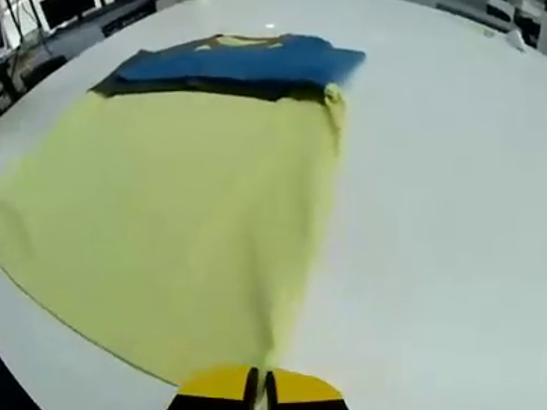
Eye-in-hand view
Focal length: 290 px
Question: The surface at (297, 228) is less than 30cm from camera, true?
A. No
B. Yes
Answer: B.

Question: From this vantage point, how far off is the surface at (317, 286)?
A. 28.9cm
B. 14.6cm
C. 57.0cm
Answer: B.

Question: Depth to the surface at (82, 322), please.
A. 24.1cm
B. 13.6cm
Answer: B.

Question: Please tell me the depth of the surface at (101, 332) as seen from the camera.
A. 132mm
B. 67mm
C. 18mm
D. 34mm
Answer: A.

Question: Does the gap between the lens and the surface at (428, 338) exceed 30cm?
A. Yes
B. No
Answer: B.

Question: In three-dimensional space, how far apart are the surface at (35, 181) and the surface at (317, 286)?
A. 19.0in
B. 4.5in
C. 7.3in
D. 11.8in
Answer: D.

